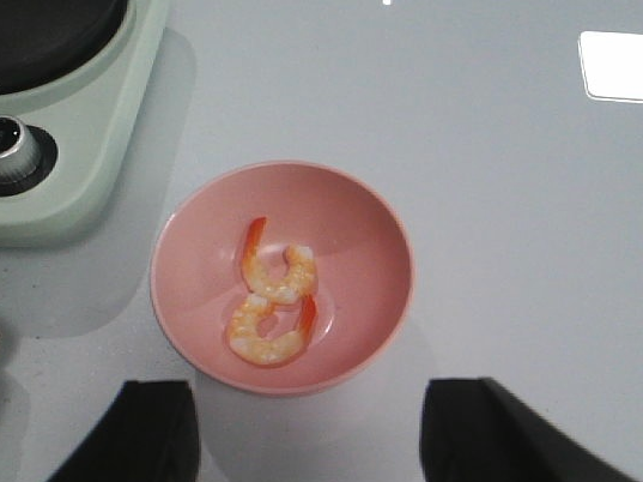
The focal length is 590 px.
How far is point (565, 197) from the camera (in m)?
0.394
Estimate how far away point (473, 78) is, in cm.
44.9
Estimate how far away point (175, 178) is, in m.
0.407
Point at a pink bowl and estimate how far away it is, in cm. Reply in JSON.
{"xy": [316, 206], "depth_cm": 34.8}
